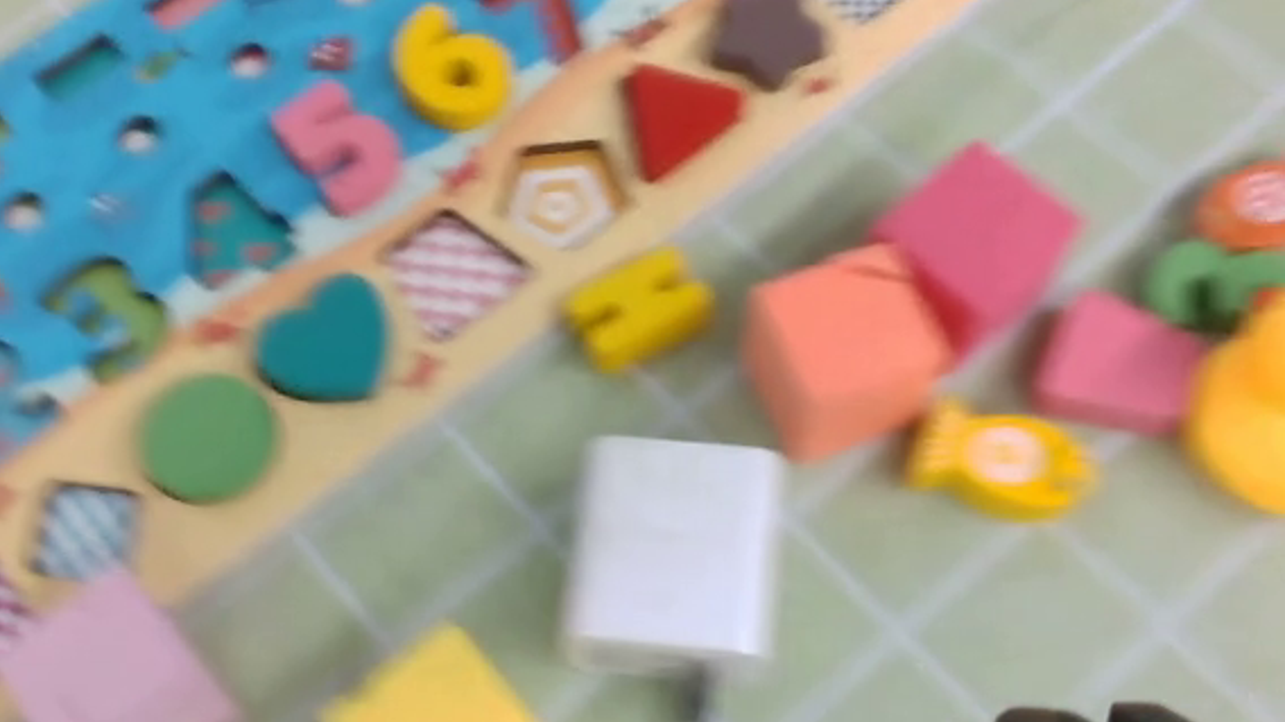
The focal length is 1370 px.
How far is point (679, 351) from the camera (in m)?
0.369
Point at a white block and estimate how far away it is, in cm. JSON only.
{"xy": [670, 546], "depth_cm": 32.0}
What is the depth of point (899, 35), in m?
0.421
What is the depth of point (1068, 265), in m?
0.380
